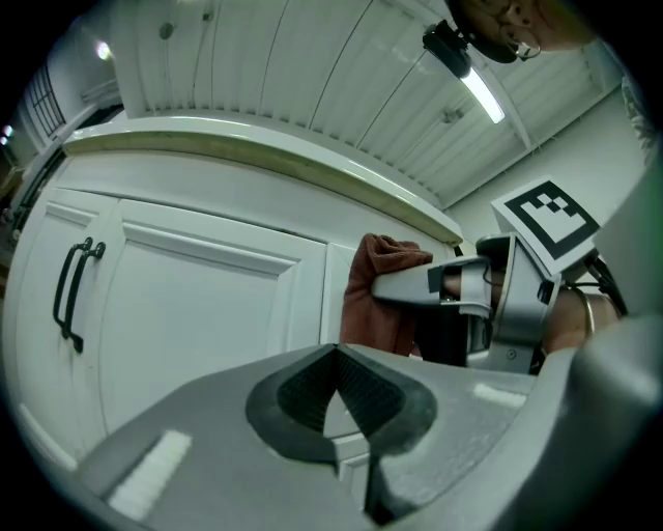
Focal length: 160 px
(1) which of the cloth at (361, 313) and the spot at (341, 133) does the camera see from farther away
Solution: spot at (341, 133)
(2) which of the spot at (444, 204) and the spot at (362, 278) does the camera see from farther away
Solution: spot at (444, 204)
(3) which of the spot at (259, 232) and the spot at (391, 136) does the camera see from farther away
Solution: spot at (391, 136)
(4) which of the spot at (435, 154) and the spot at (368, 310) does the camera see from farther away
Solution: spot at (435, 154)
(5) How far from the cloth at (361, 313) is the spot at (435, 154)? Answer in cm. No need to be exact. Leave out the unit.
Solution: 278
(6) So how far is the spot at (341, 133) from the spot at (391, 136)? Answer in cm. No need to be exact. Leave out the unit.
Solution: 68
